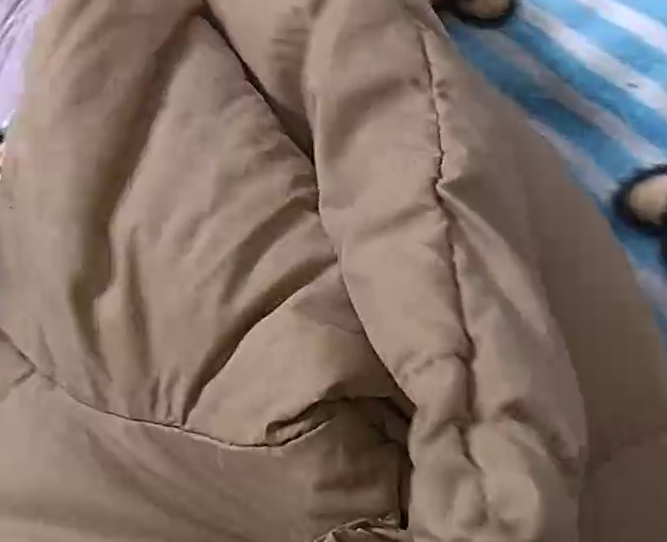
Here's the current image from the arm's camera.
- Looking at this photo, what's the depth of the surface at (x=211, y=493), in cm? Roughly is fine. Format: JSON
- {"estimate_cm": 10}
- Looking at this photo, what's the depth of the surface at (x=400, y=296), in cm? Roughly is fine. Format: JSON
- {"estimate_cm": 9}
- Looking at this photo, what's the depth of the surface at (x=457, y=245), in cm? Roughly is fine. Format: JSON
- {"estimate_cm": 9}
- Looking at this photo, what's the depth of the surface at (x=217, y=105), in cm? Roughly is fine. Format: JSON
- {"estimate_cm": 13}
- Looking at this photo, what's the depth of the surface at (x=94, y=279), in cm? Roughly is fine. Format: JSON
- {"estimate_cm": 12}
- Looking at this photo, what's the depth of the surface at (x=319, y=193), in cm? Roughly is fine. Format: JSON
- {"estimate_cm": 11}
